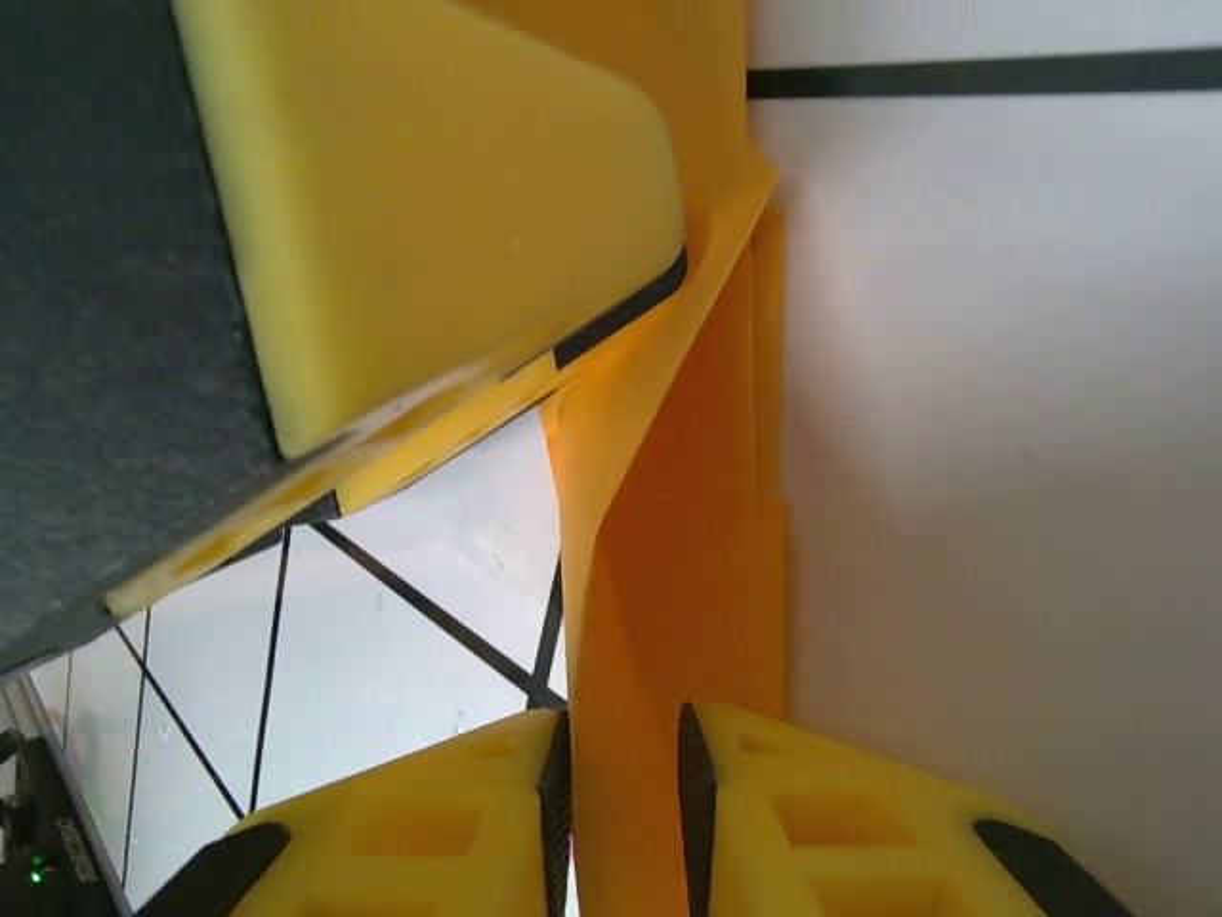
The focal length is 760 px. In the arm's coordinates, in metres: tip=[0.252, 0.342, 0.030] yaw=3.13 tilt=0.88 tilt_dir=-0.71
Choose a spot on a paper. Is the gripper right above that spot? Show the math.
Paper: pixel (688, 574)
Spot straight below the gripper: (650, 736)
Gap right in the picture ≈ 0.003 m
Gap up in the picture ≈ 0.020 m
Picture right, in the arm's axes = (cos(yaw), sin(yaw)) = (cos(3.13), sin(3.13)) = (-1.000, 0.012)
Picture up, in the arm's axes = (-sin(yaw), cos(yaw)) = (-0.012, -1.000)
Move = gap right × picture right + gap up × picture up = 0.003 × (-1.000, 0.012) + 0.020 × (-0.012, -1.000) = (-0.003, -0.020) m
Target = tip + move = (0.252, 0.342) + (-0.003, -0.020) = (0.249, 0.322) m
Distance to move = √((-0.003)² + (-0.020)²) = 0.02022 m
Lined up (within 0.02 m)? 0.02022 ≥ 0.02, so no
